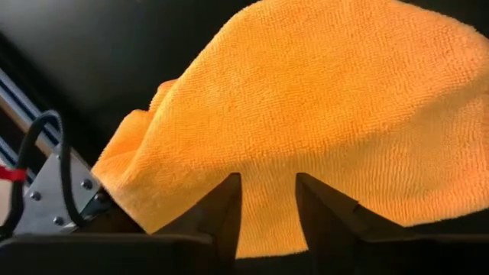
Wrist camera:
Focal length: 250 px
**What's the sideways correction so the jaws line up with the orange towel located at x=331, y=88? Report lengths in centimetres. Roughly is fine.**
3 centimetres to the right.

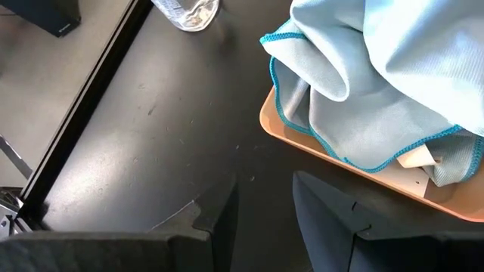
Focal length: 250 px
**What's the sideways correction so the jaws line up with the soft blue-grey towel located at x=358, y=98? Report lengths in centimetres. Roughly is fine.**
8 centimetres to the right.

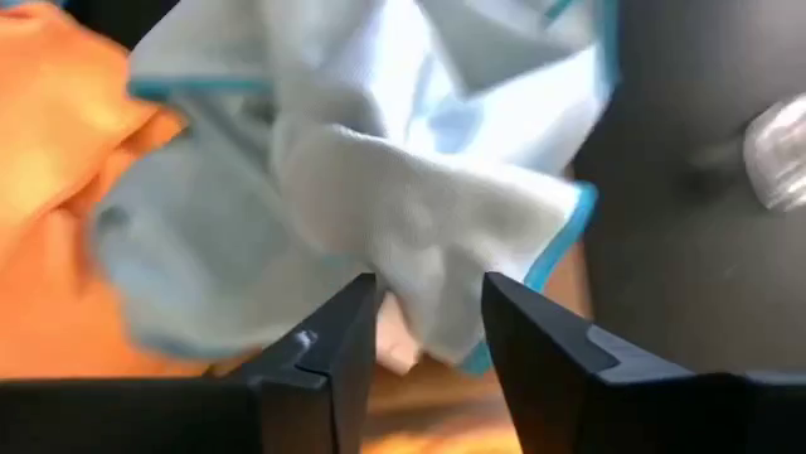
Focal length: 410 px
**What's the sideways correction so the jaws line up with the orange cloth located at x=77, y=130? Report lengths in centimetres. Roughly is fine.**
21 centimetres to the left.

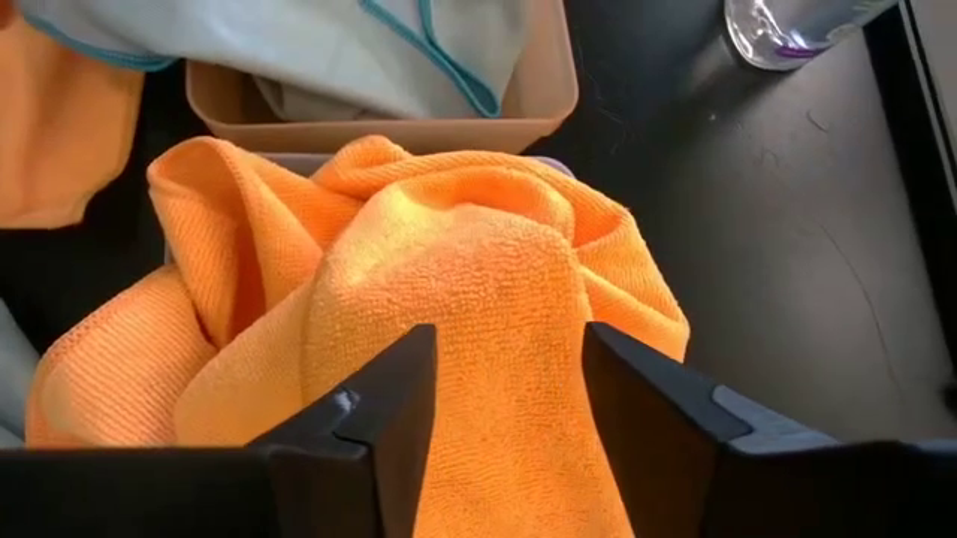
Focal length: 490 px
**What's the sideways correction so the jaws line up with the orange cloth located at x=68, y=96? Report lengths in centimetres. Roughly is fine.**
22 centimetres to the left.

